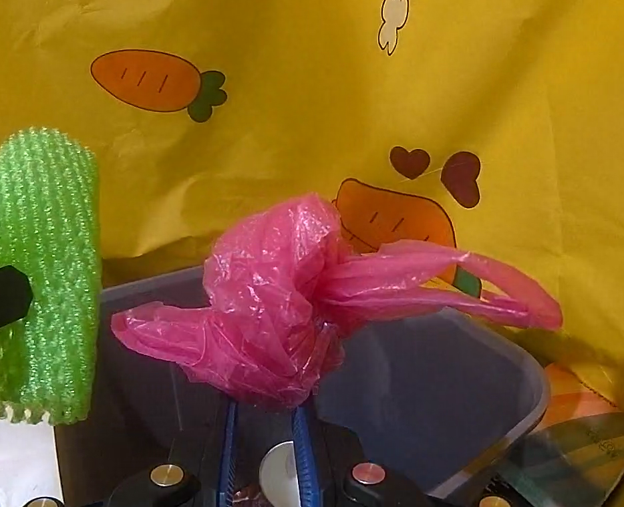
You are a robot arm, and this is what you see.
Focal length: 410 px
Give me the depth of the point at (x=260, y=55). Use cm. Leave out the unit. 46.3
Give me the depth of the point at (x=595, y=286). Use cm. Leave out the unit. 25.2
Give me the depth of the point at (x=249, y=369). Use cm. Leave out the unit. 9.6
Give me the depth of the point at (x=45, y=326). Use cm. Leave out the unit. 11.6
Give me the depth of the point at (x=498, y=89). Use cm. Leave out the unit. 27.0
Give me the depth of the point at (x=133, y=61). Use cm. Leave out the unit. 42.0
